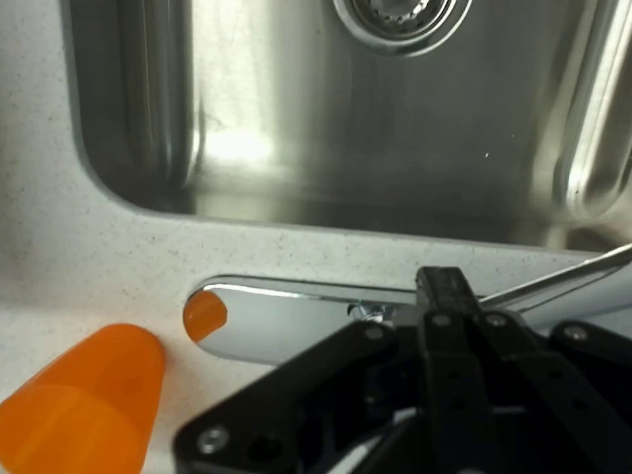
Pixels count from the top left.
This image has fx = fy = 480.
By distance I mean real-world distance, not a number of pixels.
Query: Estimate the distance that separates pixel (318, 296) and pixel (452, 92).
Result: Roughly 22.9 cm in a straight line.
Query: Which of these is closer to the viewer: pixel (517, 159) or pixel (52, 367)?
Result: Pretty sure it's pixel (52, 367).
Query: Pixel (517, 159) to pixel (153, 334), how far?
Result: It's about 33.6 cm.
